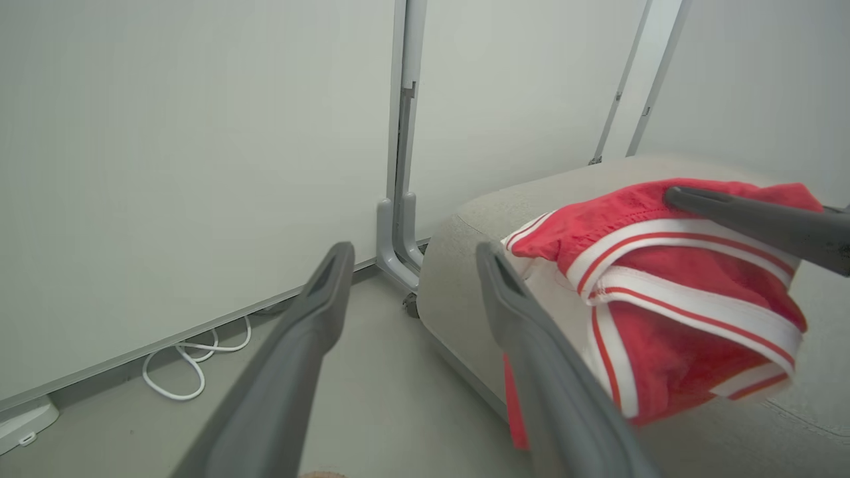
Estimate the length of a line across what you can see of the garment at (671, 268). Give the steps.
Physical size ≈ 12.8 cm
Edges: (653, 182), (700, 404)
Size in the image = √((700 - 653)² + (404 - 182)²) = 227 px
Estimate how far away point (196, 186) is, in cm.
49.7
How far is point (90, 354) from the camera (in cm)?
48.7
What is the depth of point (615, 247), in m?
0.182
